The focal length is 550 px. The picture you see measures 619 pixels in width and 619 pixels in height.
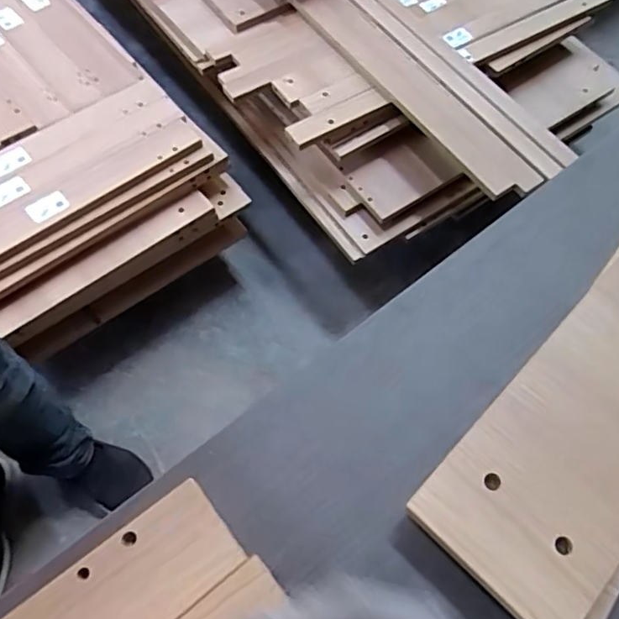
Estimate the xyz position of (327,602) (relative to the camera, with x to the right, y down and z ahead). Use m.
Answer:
(0.012, 0.176, 0.329)

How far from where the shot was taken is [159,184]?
1010 millimetres

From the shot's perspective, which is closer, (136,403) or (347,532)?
(347,532)

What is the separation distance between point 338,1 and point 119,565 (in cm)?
113.1

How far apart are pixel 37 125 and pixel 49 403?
0.496 meters

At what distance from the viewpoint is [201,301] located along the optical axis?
1.196m

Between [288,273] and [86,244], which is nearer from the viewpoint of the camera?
[86,244]

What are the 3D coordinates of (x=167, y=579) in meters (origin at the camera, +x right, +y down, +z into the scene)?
(-0.089, 0.172, 0.360)

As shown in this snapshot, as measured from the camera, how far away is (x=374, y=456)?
1.344 ft

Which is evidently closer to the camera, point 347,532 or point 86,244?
point 347,532

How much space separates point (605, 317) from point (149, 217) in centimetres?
80.2

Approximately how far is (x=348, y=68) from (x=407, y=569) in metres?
0.965

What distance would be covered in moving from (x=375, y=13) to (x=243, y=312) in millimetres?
679

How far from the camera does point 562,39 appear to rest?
120.0 centimetres

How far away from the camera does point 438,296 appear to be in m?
0.472

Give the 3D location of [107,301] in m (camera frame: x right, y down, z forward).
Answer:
(-0.368, -0.013, 1.055)

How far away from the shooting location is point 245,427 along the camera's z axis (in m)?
0.422

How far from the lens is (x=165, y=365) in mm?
1132

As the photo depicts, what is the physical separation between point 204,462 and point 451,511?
0.590ft

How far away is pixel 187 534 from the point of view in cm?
37.4

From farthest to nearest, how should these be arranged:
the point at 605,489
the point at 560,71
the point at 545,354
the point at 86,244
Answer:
the point at 560,71, the point at 86,244, the point at 545,354, the point at 605,489

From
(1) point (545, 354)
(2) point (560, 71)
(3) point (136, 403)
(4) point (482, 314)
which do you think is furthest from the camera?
(2) point (560, 71)

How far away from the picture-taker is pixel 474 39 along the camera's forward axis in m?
1.145
